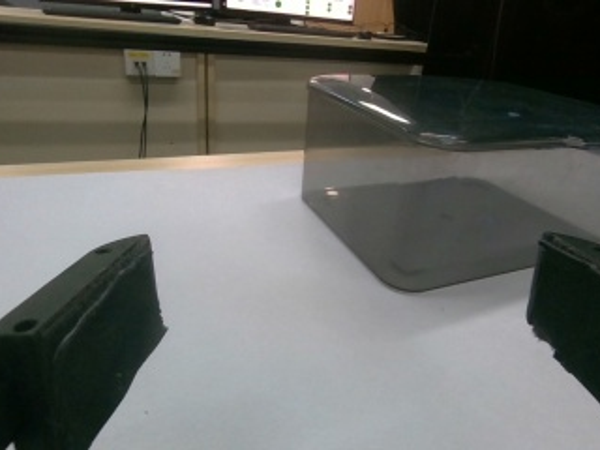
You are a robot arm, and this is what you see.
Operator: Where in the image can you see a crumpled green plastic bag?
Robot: No crumpled green plastic bag in view
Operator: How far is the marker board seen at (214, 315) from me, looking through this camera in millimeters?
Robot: Not in this picture
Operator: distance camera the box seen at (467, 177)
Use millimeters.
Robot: Approximately 222 millimetres
